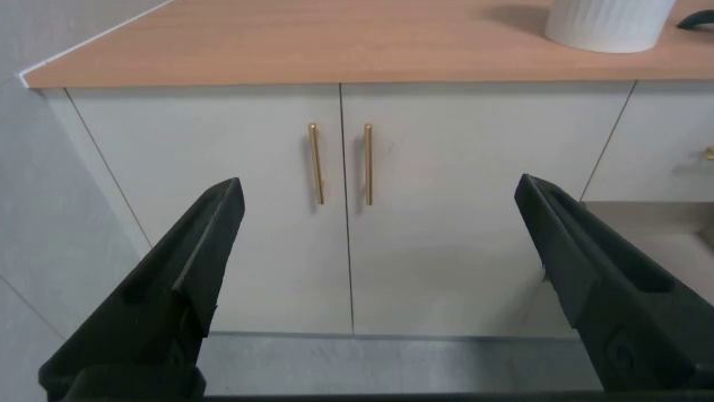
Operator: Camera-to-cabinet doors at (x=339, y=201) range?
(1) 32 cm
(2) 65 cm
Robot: (2)
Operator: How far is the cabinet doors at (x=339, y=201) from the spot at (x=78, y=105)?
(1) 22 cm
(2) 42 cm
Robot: (2)
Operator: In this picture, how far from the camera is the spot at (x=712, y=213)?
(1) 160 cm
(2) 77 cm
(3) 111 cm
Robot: (2)
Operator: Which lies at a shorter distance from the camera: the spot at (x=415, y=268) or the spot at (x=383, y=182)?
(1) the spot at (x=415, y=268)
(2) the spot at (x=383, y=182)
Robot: (2)
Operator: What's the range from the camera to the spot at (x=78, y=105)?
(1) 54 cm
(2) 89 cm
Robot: (1)
